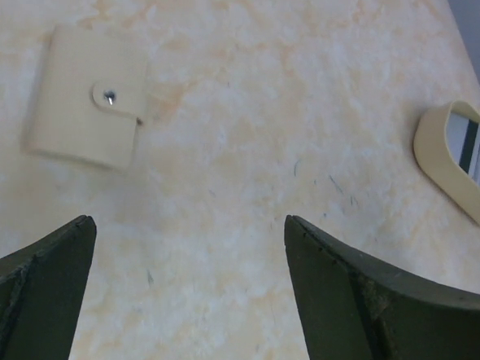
Q: For the quickest grab of the oval cream-rimmed dish at x=434, y=143, should the gripper parked at the left or right edge of the picture be used?
A: Right
Q: Assuming grippers parked at each side edge of the image and the closer one picks things up, will the right gripper pick up the tan card holder at x=85, y=96?
A: No
